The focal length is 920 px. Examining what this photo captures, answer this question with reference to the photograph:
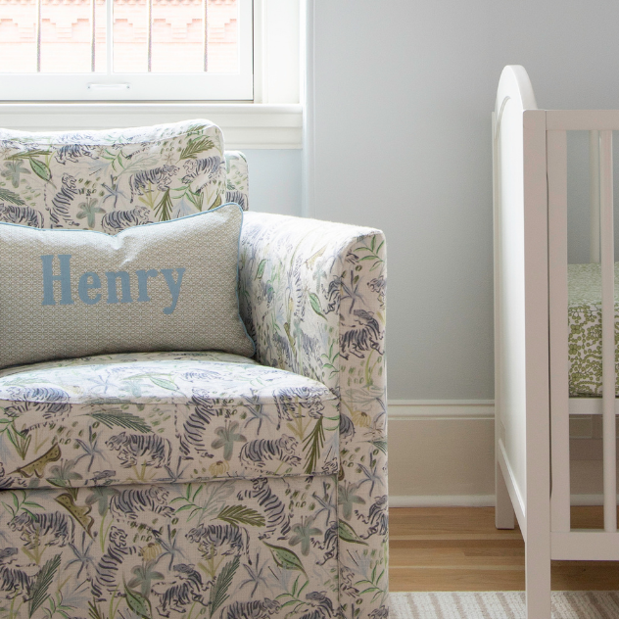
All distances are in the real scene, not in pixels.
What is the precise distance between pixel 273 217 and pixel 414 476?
0.77 metres

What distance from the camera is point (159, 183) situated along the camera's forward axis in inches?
71.4

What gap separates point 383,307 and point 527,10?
3.58 feet

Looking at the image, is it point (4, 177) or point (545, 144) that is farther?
point (4, 177)

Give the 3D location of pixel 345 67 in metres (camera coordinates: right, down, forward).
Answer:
(0.08, -0.56, 2.11)

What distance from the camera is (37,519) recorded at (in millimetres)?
1305

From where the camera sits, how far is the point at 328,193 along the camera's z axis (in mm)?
2143

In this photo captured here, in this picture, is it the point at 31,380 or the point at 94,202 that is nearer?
the point at 31,380

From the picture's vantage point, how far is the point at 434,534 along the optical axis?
6.39ft

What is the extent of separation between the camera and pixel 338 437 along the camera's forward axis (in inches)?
52.8

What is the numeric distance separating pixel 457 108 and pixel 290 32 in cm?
51

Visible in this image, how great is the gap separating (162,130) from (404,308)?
70cm

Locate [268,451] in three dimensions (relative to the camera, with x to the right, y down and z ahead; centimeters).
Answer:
(-6, 20, 132)

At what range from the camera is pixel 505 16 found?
2.09 metres

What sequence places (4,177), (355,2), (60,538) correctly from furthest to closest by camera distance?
(355,2) > (4,177) > (60,538)

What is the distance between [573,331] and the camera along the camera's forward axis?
1412 mm

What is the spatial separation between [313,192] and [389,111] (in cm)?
26

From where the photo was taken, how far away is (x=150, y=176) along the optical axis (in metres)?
1.82

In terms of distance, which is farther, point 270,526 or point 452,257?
point 452,257

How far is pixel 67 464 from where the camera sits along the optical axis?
1288 mm

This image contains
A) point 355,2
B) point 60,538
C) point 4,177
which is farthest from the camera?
point 355,2

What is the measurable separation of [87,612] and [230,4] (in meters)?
1.60

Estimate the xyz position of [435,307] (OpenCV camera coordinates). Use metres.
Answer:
(0.30, -0.01, 2.16)
